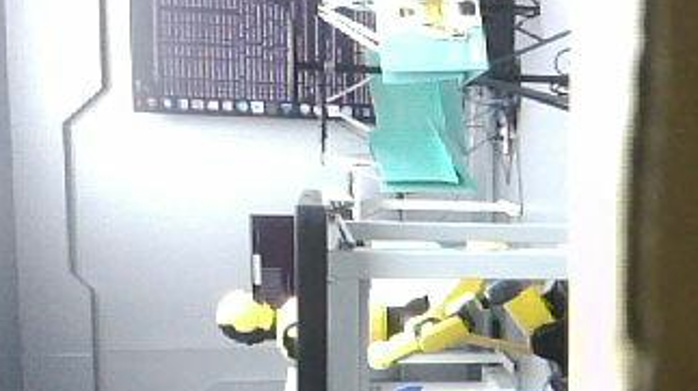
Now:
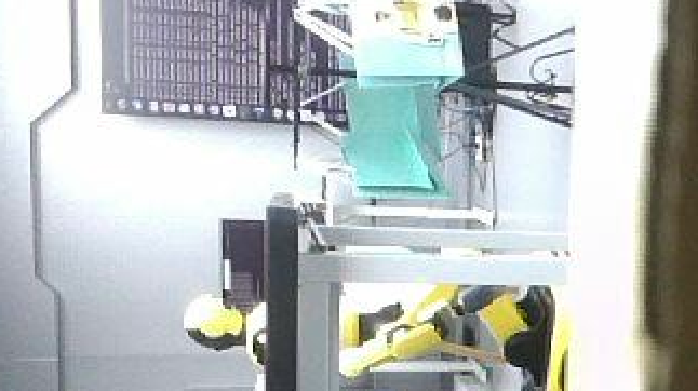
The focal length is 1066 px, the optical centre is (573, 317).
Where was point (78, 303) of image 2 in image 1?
[112, 299]
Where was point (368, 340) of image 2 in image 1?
[396, 333]
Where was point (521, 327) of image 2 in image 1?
[548, 319]
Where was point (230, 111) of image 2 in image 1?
[258, 107]
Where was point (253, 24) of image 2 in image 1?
[280, 21]
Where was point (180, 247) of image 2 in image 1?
[211, 243]
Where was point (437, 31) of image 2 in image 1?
[461, 26]
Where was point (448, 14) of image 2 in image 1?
[471, 8]
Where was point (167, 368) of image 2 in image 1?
[200, 362]
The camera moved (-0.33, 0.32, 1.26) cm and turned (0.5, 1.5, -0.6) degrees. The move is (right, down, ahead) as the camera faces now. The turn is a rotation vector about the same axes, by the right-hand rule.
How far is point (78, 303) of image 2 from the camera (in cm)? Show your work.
In image 1: (112, 299)
Lens distortion: small
Without the rotation = (112, 299) rotated by (-0.5, -1.5, 0.6) degrees = (79, 303)
Parallax in x = 79 - 78 = 1 px, too small to triangulate
Depth ≈ 426.9 cm
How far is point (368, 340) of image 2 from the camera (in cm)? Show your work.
In image 1: (396, 333)
Lens distortion: small
Without the rotation = (396, 333) rotated by (-0.5, -1.5, 0.6) degrees = (367, 340)
Parallax in x = 367 - 368 = -1 px, too small to triangulate
Depth ≈ 306.8 cm
